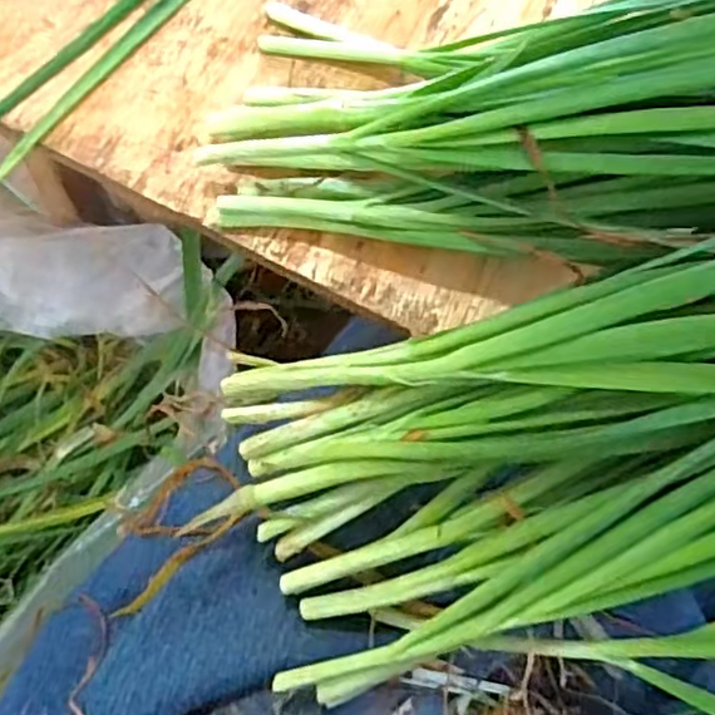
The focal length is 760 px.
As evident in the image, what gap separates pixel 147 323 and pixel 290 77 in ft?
0.595

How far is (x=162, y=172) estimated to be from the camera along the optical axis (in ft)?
0.912

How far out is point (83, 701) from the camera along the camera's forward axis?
277mm

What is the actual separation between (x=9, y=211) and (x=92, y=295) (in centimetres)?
48.7

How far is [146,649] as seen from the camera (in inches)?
11.28

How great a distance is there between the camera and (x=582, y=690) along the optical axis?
0.358 meters

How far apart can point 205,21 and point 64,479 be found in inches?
11.89

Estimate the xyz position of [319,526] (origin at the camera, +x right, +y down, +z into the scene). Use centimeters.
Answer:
(-1.5, 5.9, 28.0)

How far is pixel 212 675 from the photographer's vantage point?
11.14 inches

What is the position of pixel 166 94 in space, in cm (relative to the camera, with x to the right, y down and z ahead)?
(-7.5, -10.3, 28.5)

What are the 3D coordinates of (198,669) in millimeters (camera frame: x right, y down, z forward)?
(-59, 112, 283)

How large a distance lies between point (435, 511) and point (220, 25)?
0.665 ft

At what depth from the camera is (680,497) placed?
9.39 inches

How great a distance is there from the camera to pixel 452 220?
0.830 ft

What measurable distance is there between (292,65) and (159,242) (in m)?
0.149

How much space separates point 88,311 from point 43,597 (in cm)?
14.6

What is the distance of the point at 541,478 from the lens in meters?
0.256

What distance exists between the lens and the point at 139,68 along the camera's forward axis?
28.6 cm
